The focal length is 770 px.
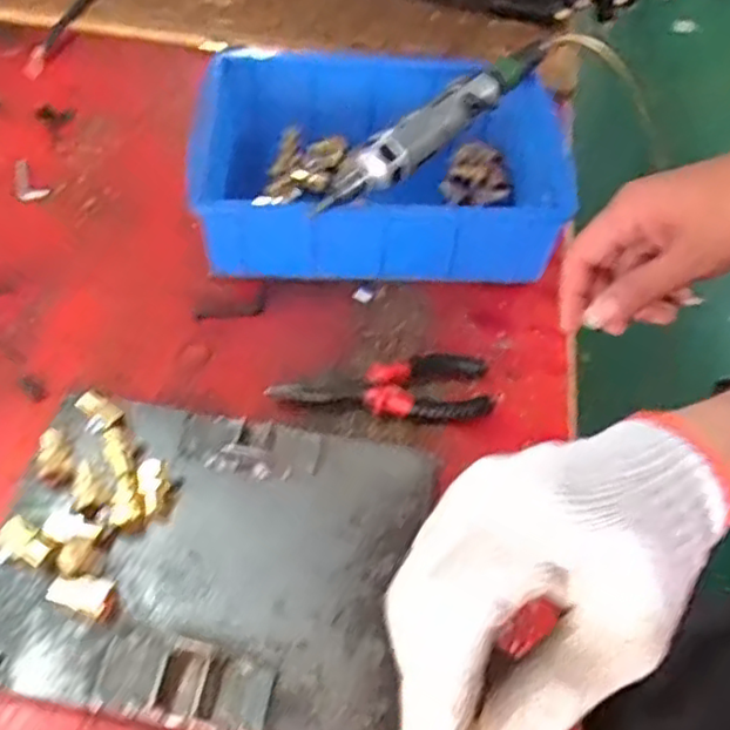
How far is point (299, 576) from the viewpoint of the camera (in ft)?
1.520

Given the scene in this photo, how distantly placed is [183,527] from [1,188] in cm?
37.8

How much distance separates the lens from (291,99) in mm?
683

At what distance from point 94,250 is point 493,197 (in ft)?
1.134

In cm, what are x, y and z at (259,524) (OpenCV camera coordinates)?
(-6.7, 10.1, 48.5)

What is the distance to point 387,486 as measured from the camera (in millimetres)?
500

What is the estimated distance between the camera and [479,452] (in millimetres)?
537

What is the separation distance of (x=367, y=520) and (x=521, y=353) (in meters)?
0.196

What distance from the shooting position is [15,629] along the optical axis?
0.432 m

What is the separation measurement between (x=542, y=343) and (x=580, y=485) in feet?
1.159

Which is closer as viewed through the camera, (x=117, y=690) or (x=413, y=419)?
(x=117, y=690)

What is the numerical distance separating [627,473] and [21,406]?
42.7 centimetres

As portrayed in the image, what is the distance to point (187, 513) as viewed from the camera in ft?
1.587

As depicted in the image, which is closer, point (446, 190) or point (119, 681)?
point (119, 681)

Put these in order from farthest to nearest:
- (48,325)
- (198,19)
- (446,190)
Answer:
(198,19) > (446,190) > (48,325)

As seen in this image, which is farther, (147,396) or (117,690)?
(147,396)

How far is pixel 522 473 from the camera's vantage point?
27.1 cm

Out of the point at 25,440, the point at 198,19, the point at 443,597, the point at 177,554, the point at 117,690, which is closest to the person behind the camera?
the point at 443,597

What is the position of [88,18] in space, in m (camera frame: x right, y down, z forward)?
(-0.301, -0.378, 0.835)

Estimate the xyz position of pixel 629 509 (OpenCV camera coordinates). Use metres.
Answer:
(0.089, 0.049, 0.259)

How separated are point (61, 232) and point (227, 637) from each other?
0.378 metres

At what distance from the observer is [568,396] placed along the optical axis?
22.60 inches

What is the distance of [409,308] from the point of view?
0.615 metres
